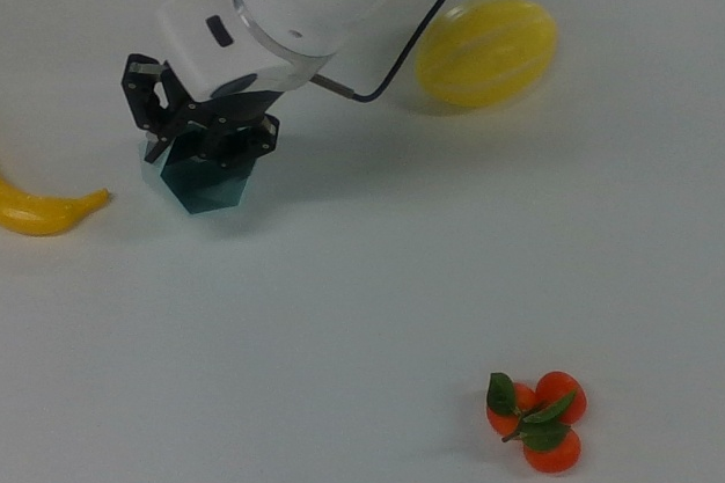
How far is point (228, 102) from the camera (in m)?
0.725
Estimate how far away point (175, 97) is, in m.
0.769
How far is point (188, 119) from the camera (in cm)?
78.0
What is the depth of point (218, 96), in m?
0.723
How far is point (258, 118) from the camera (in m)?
0.781
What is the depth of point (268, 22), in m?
0.648
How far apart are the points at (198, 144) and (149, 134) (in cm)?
4.7
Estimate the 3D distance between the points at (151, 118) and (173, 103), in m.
0.030
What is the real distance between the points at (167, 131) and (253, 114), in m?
0.095
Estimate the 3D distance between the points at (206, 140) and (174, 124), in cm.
2.8
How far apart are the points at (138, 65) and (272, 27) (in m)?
0.156
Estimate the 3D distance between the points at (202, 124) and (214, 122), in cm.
2.1
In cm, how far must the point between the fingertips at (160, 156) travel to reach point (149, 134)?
2.9
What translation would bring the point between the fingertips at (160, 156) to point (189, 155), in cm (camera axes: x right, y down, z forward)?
2.7, 0.1, -1.8
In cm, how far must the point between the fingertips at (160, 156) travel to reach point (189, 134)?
4.4
